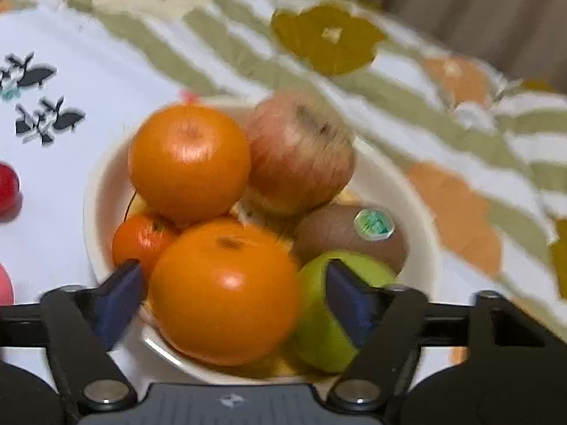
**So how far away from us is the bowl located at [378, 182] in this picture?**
27.1 centimetres

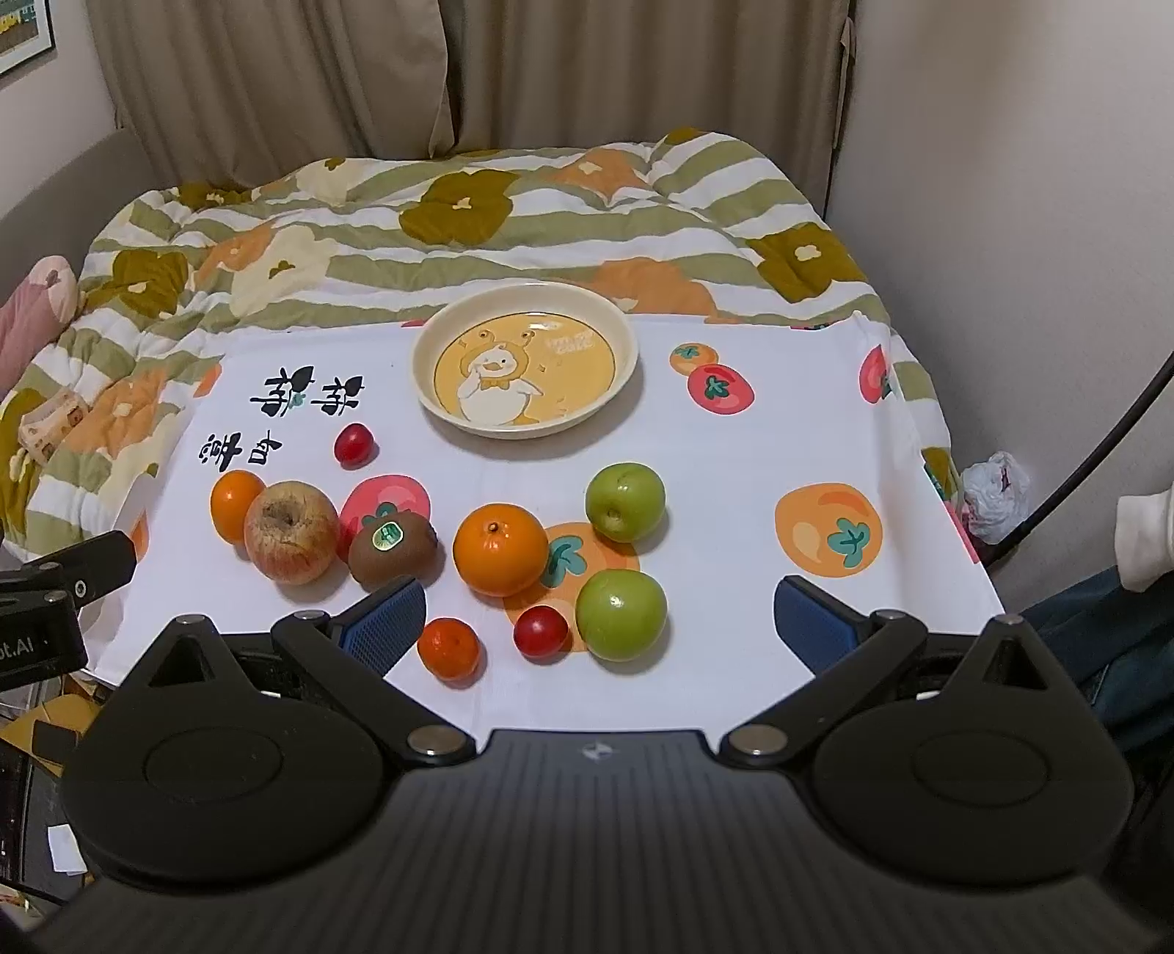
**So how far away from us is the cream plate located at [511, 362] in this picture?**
48.6 centimetres

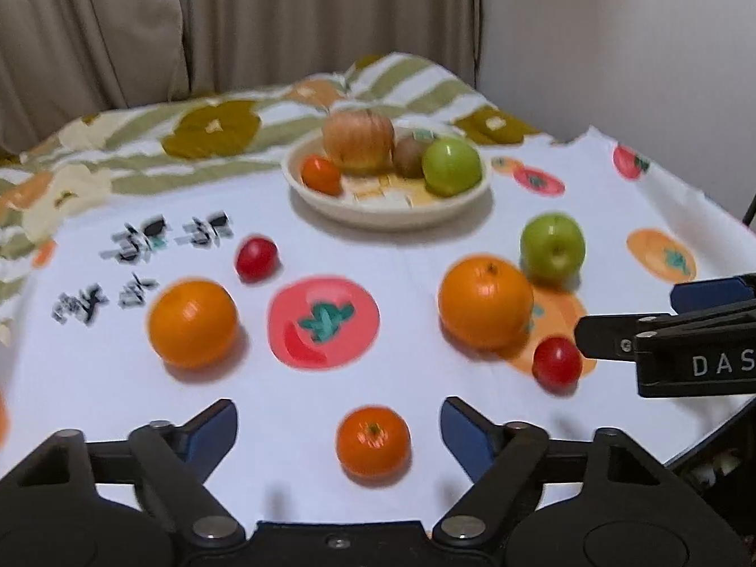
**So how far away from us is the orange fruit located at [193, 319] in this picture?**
23.3 centimetres

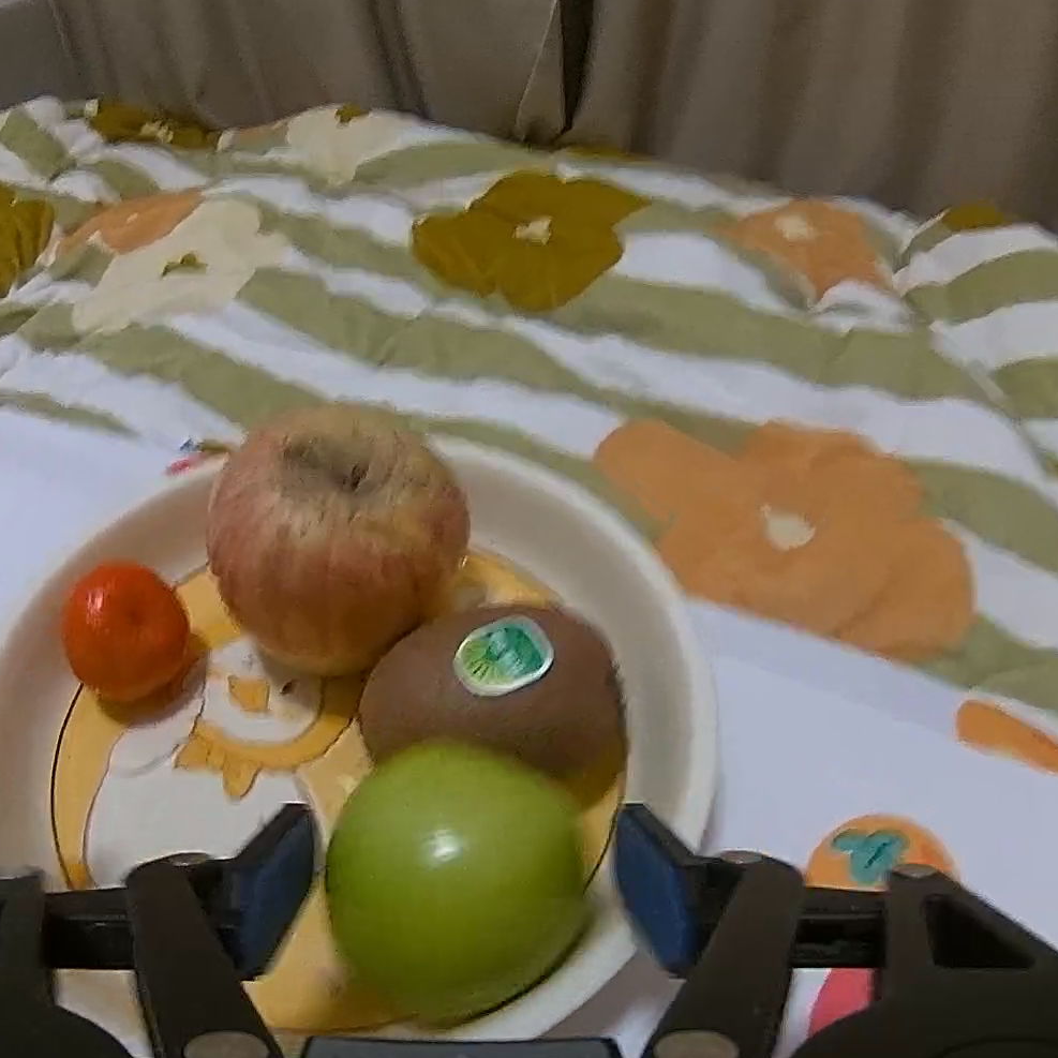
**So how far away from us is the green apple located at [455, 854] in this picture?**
13.3 centimetres

